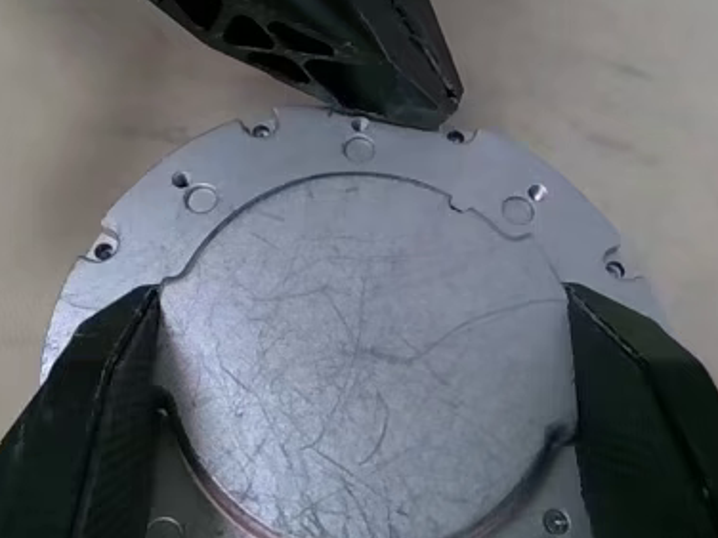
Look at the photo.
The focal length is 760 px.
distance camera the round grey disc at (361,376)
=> 101 millimeters
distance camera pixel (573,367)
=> 104 millimeters
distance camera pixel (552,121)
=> 157 millimeters
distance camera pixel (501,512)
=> 96 millimeters
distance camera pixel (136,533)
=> 85 millimeters
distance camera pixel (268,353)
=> 101 millimeters
